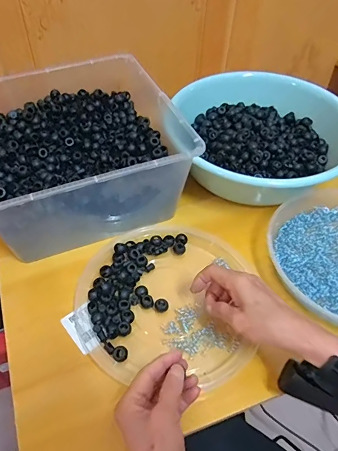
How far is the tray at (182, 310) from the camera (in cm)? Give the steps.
Endpoints: (84, 270), (251, 269)
Physical size ≈ 22.3 cm
Apparent size = √((251 − 84)² + (270 − 269)²) = 167 px
Focal length ≈ 360 px
Distance = focal length × physical size ÷ apparent size = 360 × 22.3 ÷ 167 = 48.1 cm
